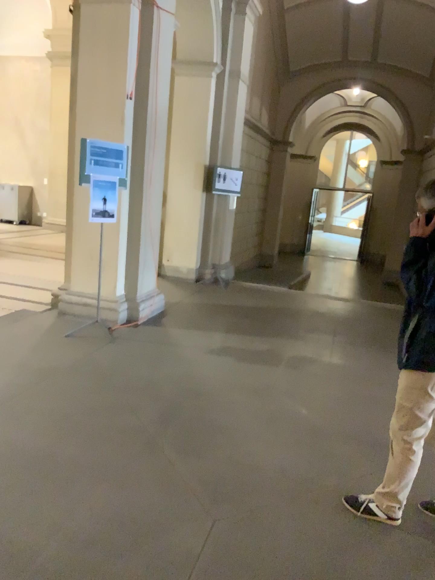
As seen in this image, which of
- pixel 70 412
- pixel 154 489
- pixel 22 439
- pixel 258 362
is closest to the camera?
pixel 154 489

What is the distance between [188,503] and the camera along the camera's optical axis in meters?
2.39

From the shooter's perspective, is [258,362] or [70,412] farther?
[258,362]

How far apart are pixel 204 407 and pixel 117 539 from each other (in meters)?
1.37

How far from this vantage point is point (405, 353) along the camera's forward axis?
219cm

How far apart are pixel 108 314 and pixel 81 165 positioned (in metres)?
1.52

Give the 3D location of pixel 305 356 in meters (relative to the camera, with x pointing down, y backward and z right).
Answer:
(0.65, -4.66, 0.84)

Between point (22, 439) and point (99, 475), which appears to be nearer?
point (99, 475)

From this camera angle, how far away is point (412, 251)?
2.13 metres

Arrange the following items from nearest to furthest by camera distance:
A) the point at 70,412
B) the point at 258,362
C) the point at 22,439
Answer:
the point at 22,439 < the point at 70,412 < the point at 258,362

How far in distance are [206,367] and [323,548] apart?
2146mm

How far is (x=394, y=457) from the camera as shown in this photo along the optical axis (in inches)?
89.7

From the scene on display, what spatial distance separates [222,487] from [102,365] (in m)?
1.79

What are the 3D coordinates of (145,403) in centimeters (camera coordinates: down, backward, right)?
(80, -340, -51)

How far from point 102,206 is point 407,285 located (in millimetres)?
3102

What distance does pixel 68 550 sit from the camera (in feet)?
6.63

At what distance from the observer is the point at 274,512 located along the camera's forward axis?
93.7 inches

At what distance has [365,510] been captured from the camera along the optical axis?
2447mm

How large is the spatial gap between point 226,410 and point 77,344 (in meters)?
1.68

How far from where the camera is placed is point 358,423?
11.2ft

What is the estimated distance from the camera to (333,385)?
13.2 feet

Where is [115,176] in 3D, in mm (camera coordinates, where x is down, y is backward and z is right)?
(-1036, -4520, -955)
